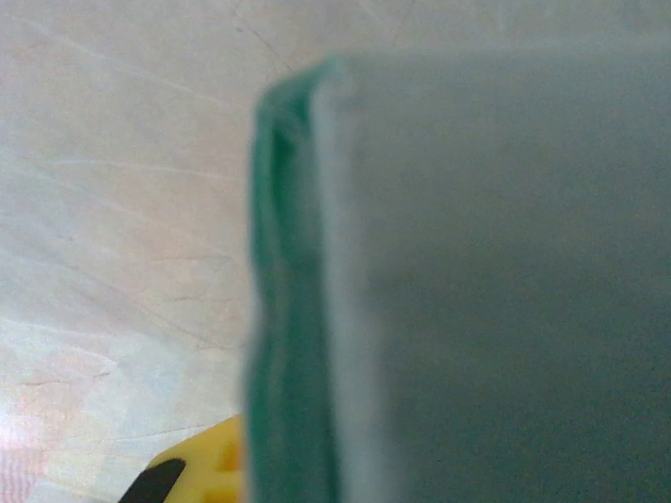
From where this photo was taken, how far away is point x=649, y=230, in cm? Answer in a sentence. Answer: The range from the camera to point x=649, y=230 is 8.5 cm.
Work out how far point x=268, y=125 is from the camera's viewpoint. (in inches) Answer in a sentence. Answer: The depth of point x=268, y=125 is 3.5 in.
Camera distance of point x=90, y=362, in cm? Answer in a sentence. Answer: Along the camera's viewing axis, point x=90, y=362 is 16.2 cm out.
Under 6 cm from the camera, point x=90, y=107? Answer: No
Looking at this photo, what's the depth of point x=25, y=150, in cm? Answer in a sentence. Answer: Point x=25, y=150 is at a depth of 9.9 cm.
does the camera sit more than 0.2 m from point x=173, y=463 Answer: No
